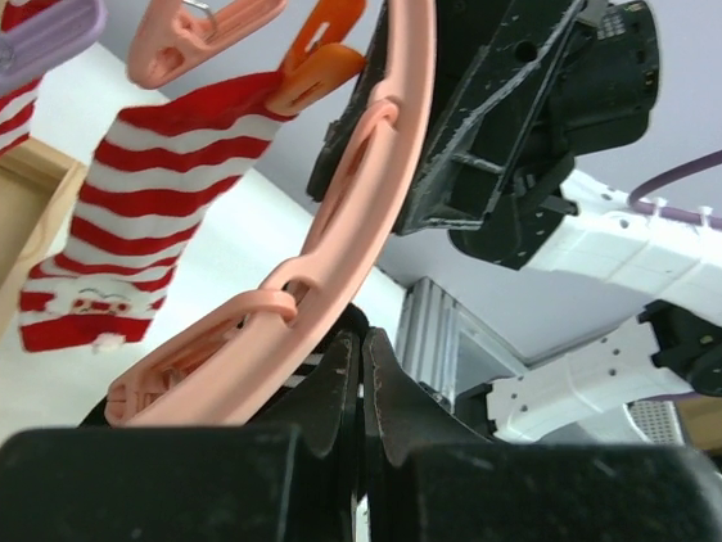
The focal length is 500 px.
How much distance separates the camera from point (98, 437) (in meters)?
0.034

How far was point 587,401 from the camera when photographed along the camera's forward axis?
491mm

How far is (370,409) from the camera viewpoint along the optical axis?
0.086m

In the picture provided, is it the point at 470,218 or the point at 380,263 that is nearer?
the point at 470,218

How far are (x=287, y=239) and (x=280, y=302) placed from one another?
597 millimetres

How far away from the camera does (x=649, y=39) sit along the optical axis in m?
0.246

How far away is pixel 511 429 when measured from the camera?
552 millimetres

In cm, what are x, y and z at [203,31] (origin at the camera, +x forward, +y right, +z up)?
(14.4, -4.6, 6.9)

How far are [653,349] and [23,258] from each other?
53.9 centimetres

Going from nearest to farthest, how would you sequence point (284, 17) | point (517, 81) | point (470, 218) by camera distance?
point (517, 81) → point (470, 218) → point (284, 17)

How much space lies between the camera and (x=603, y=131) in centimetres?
27.3

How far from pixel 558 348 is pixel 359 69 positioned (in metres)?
0.896

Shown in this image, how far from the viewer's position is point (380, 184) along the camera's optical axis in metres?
0.120

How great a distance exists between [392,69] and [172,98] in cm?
65.5

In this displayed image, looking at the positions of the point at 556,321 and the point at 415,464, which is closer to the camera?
the point at 415,464

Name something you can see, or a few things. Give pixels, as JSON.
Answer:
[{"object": "sock", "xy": [306, 366]}, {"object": "pink ring", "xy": [382, 134]}]

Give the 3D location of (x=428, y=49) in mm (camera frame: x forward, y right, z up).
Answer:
(140, 19, 62)

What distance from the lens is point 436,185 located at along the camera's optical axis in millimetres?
171
